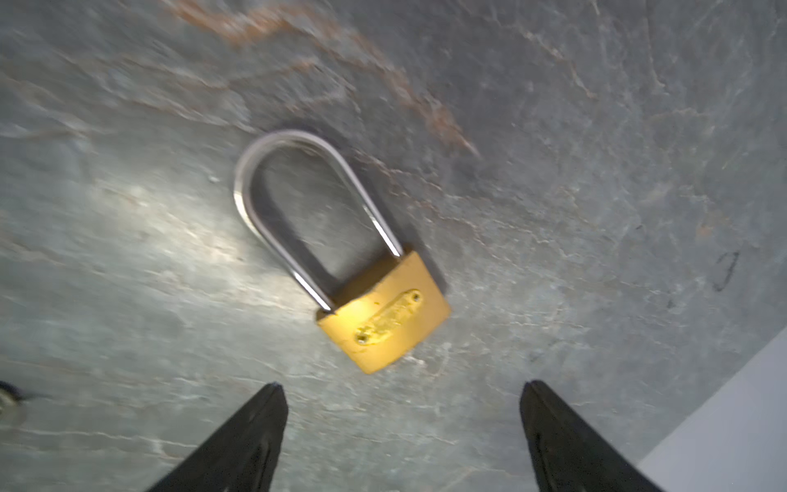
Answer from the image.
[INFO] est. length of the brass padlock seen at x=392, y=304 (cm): 12
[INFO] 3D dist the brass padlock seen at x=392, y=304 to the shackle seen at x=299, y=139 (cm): 8
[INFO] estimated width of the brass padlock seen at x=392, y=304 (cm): 5
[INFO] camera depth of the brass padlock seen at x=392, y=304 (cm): 13
